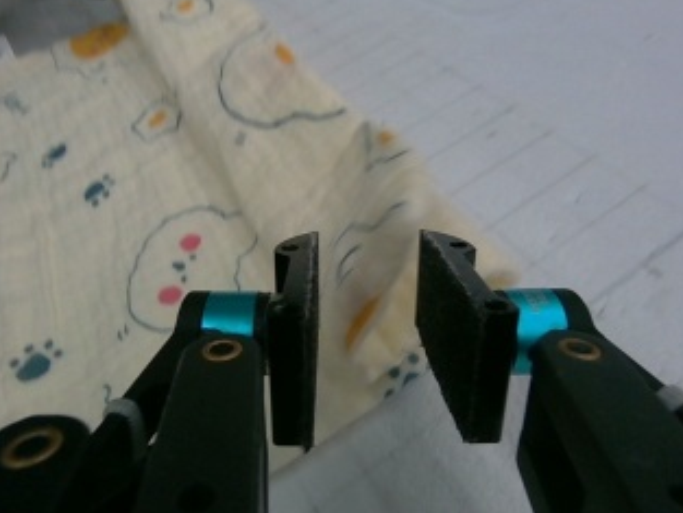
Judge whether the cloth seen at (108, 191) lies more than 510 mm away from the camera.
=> No
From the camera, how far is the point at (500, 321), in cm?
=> 7
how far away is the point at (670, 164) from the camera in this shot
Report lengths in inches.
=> 7
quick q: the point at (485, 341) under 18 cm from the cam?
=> Yes
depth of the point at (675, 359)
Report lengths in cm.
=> 13
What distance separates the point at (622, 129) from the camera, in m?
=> 0.18
